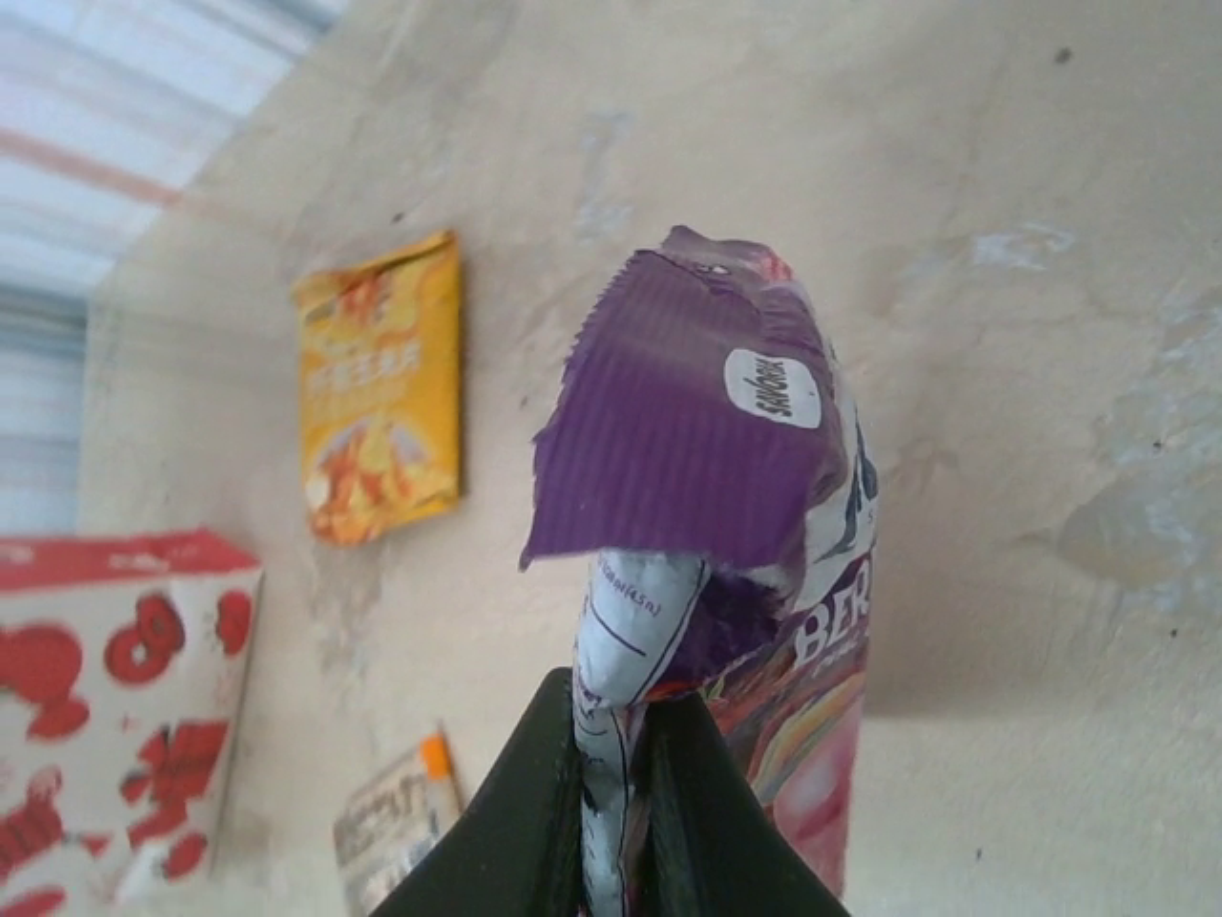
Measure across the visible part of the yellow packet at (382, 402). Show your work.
Physical size ≈ 13.2 cm
Endpoints: (375, 260), (389, 527)
Size in pixels = √((389 − 375)² + (527 − 260)²) = 267 px
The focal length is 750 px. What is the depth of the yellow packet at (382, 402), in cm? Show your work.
Depth = focal length × physical size / size in pixels = 750 × 13.2 / 267 = 37.1 cm
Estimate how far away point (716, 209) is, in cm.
26.6
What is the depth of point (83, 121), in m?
0.554
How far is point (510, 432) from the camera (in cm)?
32.7
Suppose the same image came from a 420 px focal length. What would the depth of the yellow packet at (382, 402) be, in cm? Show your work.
Depth = focal length × physical size / size in pixels = 420 × 13.2 / 267 = 20.8 cm
